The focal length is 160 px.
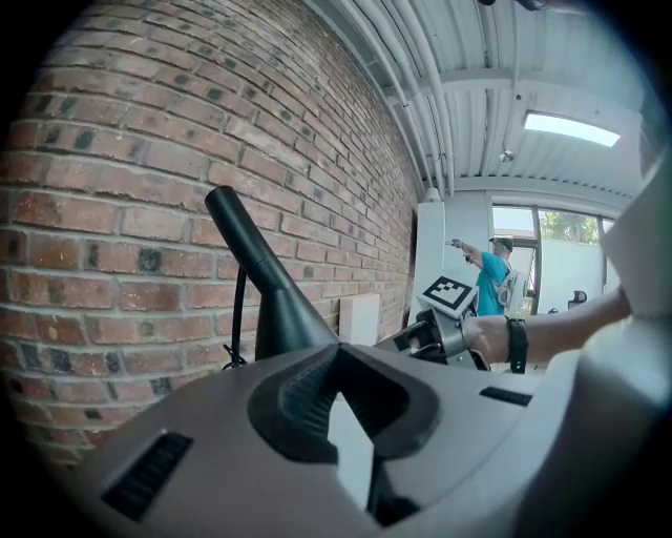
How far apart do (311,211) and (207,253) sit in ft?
0.952

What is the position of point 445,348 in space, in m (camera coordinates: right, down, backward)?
(0.116, 0.085, -0.140)

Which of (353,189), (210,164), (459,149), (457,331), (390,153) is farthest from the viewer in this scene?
(459,149)

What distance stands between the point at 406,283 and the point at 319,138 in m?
1.388

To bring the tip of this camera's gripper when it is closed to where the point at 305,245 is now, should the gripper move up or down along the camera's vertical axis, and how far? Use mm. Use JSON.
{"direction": "up", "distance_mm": 119}

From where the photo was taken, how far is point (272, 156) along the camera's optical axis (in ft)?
1.038

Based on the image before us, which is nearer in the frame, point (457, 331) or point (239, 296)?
point (457, 331)

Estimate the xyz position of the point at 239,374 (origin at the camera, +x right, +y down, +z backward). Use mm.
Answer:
(-48, 52, -62)

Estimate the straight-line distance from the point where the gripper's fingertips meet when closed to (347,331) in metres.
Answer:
0.468

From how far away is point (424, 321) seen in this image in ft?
0.574

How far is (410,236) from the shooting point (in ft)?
4.738

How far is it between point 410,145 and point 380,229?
1362 millimetres

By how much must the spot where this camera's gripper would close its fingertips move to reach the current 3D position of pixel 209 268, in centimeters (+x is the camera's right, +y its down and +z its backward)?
(-24.3, -5.4, -13.6)

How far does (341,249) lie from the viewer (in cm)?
57.2

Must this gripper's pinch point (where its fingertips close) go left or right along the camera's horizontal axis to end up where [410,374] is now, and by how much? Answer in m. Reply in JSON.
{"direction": "right", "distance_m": 0.027}

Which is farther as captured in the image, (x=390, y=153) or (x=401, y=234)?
(x=401, y=234)

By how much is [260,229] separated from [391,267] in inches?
35.25

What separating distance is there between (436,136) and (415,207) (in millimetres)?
798

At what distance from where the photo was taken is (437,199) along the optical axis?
161.0 centimetres

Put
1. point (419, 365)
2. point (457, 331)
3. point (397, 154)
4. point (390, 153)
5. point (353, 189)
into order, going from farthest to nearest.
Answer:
point (397, 154), point (390, 153), point (353, 189), point (457, 331), point (419, 365)

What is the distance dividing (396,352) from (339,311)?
0.432 metres

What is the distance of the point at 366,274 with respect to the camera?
0.753 m

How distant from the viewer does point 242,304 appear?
0.622ft

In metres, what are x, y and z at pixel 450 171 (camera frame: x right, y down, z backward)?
(1.380, -1.182, -1.507)

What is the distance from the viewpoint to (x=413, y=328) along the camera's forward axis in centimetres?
17.6

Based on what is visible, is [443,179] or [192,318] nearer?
[192,318]

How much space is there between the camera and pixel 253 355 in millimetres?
324
